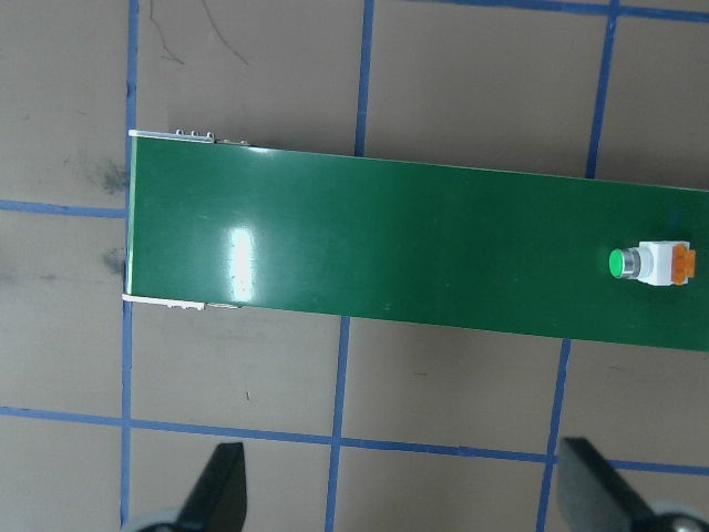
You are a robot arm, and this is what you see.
Input: Tell me the distance from the camera to the round green cap near [620, 262]. [centimeters] Round it.
Output: 45
Input: What depth does the camera see the surface at [221, 389] at (centimeters)? Round it.
Output: 57
Input: Is the camera closer to the surface at [524, 195] than to the surface at [22, 177]? Reply YES or NO.
Output: YES.
Input: Let me know the depth of the surface at [343, 411]. [centimeters] Round it.
Output: 57
Input: Report the depth value at the surface at [268, 267]. [centimeters] Round it.
Output: 48
Input: Can you tell how far the surface at [552, 226] is from the camera (centimeters)? Round it.
Output: 47
